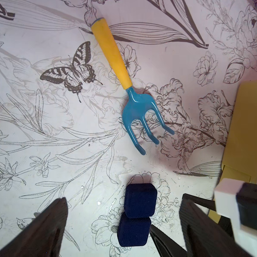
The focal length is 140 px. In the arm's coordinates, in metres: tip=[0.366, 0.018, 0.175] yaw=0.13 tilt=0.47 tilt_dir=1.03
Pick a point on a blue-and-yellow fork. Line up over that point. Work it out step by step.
Blue-and-yellow fork: pixel (137, 111)
Spot straight below the gripper: (96, 146)
Gap right in the image ≈ 0.073 m
Gap up in the image ≈ 0.057 m
Image right, in the arm's axes = (cos(yaw), sin(yaw)) = (cos(0.13), sin(0.13)) = (0.992, 0.130)
Image up, in the arm's axes = (-sin(yaw), cos(yaw)) = (-0.130, 0.992)
Move = gap right × image right + gap up × image up = 0.073 × (0.992, 0.130) + 0.057 × (-0.130, 0.992) = (0.065, 0.066) m
Target = tip + move = (0.366, 0.018) + (0.065, 0.066) = (0.431, 0.084) m
Length of the move = √(0.065² + 0.066²) = 0.093 m
Lined up to begin with (within 0.02 m)? 0.093 ≥ 0.02, so no
